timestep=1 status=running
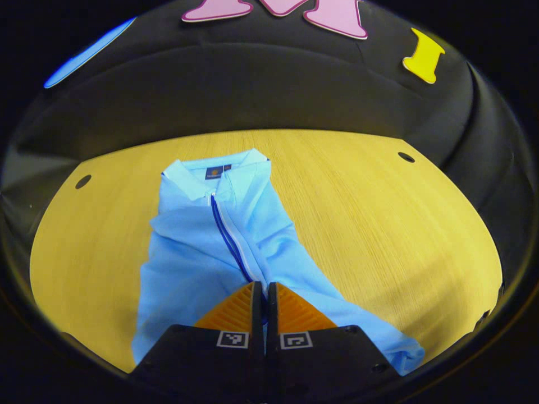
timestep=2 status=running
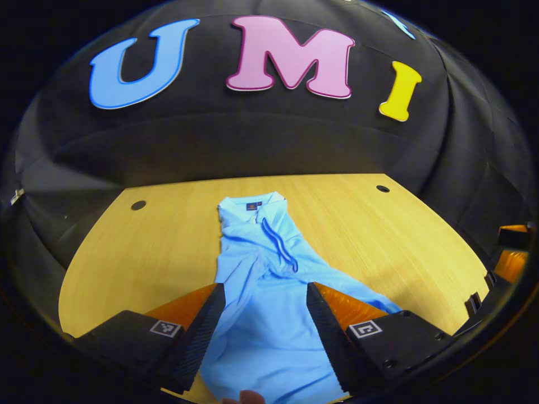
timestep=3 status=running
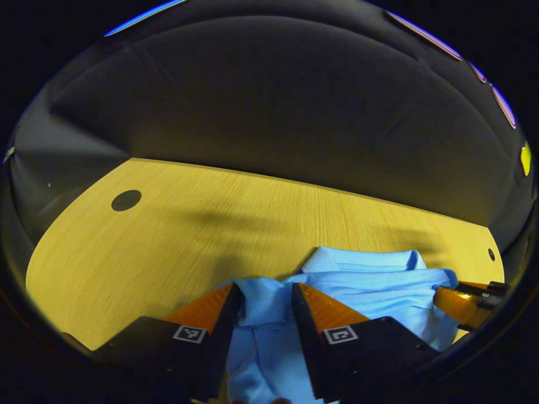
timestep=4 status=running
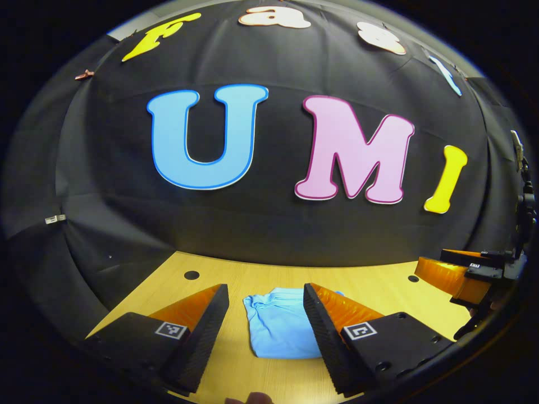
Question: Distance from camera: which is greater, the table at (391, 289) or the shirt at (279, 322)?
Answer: table

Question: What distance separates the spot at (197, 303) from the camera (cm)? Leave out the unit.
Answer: 10.0

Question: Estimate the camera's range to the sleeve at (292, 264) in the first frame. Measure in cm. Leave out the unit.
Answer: 16.5

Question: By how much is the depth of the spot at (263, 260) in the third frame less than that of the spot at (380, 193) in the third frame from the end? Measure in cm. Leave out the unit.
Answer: 35.4

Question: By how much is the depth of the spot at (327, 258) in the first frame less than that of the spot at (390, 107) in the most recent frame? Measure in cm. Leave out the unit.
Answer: 17.8

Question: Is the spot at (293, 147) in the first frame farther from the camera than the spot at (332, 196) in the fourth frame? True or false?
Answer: false

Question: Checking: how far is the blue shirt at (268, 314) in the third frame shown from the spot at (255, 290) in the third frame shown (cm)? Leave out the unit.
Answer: 2.4

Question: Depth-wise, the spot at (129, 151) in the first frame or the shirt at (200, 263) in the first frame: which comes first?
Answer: shirt at (200, 263) in the first frame

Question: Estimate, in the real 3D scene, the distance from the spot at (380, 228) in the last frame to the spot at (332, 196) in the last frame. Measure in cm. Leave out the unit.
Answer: 22.4

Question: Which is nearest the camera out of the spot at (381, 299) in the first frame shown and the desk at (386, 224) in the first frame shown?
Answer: spot at (381, 299) in the first frame shown

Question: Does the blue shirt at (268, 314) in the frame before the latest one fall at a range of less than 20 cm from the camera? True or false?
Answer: true

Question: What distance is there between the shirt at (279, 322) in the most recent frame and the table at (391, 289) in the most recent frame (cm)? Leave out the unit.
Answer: 41.0

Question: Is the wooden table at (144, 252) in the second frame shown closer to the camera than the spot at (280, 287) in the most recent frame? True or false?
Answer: true

